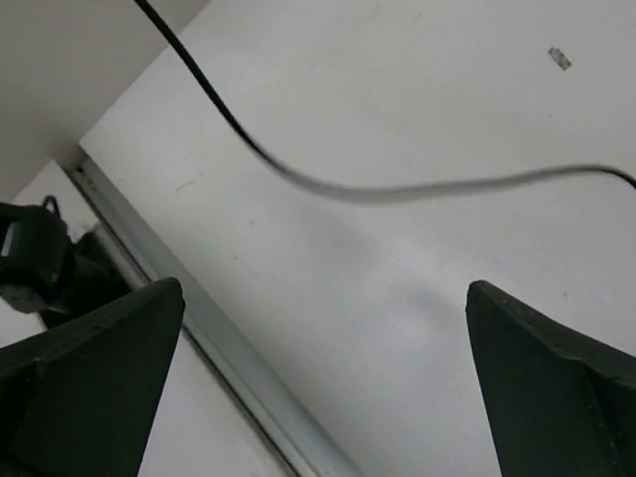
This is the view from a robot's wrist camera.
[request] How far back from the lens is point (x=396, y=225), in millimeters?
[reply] The depth is 444 millimeters.
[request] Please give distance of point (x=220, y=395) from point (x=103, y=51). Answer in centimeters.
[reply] Roughly 53.6 centimeters in a straight line.
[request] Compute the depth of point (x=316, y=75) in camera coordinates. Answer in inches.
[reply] Somewhere near 22.9 inches.
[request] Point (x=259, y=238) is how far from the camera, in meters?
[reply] Its depth is about 0.512 meters.
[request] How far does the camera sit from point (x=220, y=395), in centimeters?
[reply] Approximately 44.6 centimeters.
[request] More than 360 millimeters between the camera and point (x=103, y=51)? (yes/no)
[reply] Yes.
